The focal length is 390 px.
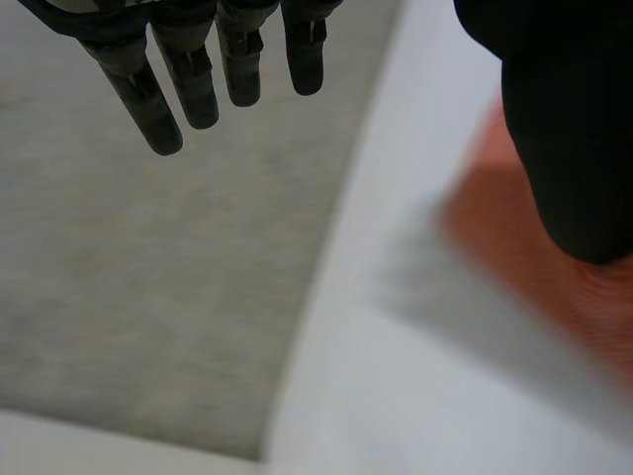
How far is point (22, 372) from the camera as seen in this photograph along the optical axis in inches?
16.55

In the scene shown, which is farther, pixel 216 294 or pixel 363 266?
pixel 216 294

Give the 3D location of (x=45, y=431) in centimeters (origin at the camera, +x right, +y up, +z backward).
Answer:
(-28.7, -20.1, -40.5)

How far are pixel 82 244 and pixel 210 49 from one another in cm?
27.3

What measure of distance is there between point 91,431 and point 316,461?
0.871 feet

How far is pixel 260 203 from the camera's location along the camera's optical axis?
0.481 meters

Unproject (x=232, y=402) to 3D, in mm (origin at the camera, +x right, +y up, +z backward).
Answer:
(-103, -198, -473)

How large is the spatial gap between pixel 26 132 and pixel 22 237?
116 mm

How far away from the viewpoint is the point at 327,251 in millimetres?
484

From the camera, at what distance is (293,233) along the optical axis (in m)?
0.490

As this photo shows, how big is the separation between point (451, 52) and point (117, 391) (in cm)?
48.8

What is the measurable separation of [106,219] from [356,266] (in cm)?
29.1

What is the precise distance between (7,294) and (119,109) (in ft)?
0.779

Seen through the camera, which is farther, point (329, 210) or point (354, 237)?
point (329, 210)

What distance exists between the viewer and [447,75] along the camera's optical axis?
1.009ft

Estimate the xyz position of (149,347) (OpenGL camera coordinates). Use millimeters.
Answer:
(-196, -125, -451)

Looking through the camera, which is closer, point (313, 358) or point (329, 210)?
point (313, 358)

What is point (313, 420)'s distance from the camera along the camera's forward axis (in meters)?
0.365

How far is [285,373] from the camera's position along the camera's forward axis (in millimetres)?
487

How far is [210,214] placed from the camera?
0.467 m

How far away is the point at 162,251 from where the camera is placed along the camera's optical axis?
0.454 metres
